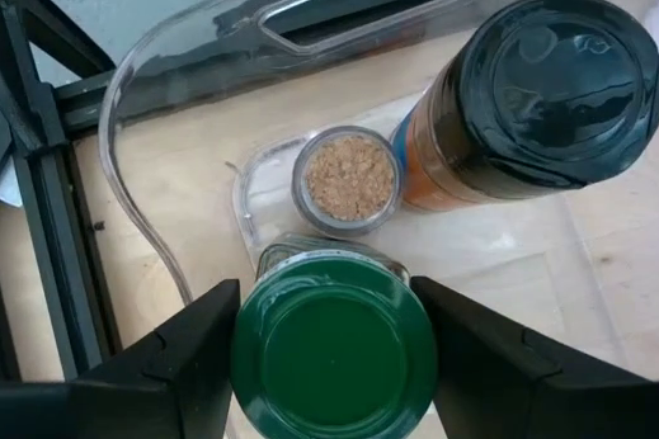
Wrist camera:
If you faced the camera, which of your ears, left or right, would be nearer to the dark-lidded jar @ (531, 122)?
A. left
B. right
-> A
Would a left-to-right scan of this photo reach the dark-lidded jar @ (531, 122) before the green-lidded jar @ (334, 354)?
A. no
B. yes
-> A
